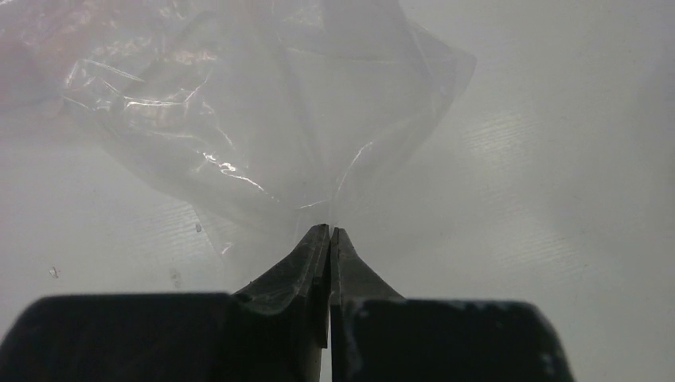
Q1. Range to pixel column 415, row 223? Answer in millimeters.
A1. about 245 mm

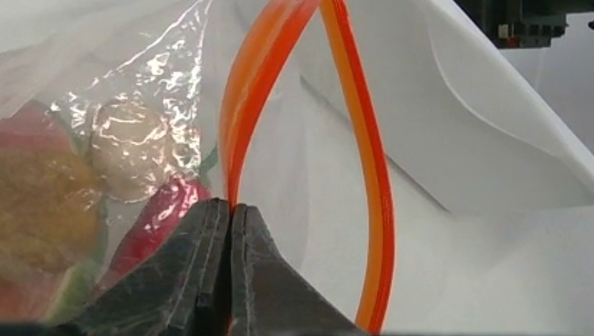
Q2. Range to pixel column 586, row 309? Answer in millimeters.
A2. about 595 mm

